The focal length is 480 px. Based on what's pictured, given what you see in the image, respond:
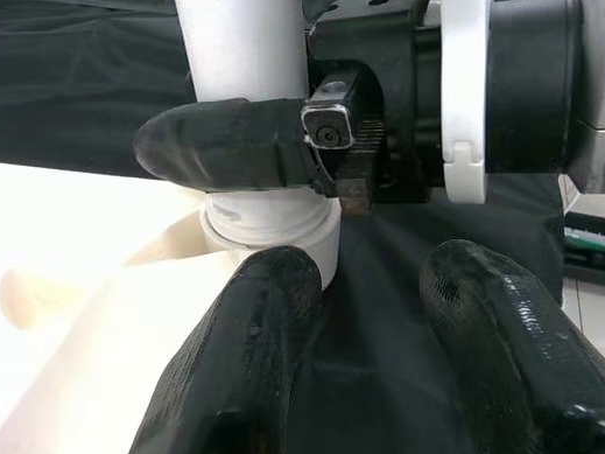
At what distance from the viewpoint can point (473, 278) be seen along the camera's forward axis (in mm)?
76

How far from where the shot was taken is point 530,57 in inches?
3.96

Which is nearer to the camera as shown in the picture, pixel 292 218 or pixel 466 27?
pixel 466 27

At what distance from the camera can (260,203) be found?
6.01 inches

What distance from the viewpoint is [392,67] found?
0.107 metres

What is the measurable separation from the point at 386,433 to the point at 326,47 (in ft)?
0.383

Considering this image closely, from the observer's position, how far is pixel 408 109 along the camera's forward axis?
0.108 metres

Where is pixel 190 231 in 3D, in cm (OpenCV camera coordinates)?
(-4.1, 0.2, 17.9)

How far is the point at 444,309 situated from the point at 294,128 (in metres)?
0.057

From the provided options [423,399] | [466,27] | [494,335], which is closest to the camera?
[494,335]

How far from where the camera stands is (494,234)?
0.694ft

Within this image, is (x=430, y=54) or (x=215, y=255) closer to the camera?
(x=430, y=54)

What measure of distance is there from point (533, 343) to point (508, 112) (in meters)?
0.063

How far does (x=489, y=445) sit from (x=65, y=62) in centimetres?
36.6

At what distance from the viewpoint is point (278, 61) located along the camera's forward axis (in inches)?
5.15

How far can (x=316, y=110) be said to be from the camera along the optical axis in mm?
104

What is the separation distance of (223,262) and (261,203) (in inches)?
1.05

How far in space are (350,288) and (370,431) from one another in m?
0.058

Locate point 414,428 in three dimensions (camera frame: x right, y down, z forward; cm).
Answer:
(3.6, 6.5, 15.0)

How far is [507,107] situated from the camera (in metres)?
0.103

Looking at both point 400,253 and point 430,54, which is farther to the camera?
point 400,253

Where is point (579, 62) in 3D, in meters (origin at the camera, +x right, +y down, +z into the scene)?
(0.059, -0.035, 0.098)

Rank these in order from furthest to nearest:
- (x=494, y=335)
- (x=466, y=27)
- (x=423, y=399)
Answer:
1. (x=423, y=399)
2. (x=466, y=27)
3. (x=494, y=335)
